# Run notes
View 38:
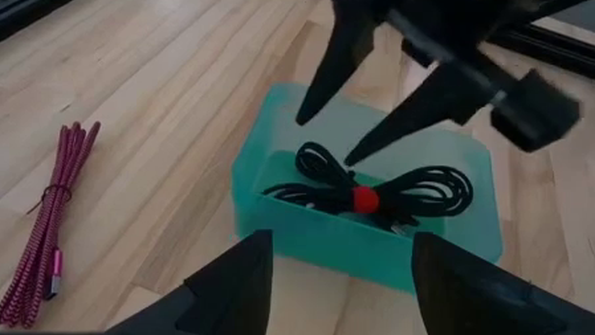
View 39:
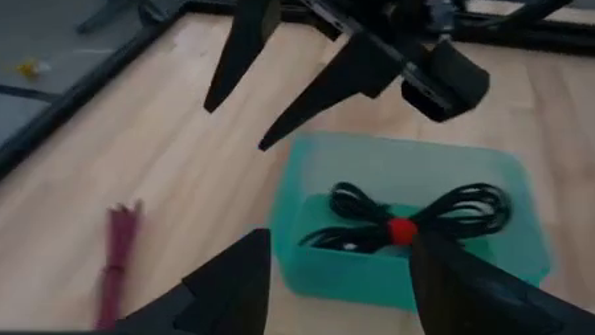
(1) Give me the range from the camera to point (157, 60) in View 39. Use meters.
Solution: about 0.605 m
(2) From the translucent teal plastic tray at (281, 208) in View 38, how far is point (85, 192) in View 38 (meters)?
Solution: about 0.159 m
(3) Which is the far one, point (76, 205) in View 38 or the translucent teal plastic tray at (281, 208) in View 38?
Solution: point (76, 205) in View 38
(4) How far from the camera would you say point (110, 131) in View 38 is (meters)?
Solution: about 0.374 m
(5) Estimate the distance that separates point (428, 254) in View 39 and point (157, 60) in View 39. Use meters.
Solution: about 0.584 m
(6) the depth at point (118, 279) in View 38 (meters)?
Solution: about 0.284 m
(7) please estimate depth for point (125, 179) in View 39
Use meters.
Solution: about 0.422 m
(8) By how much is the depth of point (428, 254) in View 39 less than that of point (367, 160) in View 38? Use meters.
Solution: 0.293 m
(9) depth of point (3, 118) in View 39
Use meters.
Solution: about 1.974 m
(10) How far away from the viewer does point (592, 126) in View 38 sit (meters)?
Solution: about 0.533 m
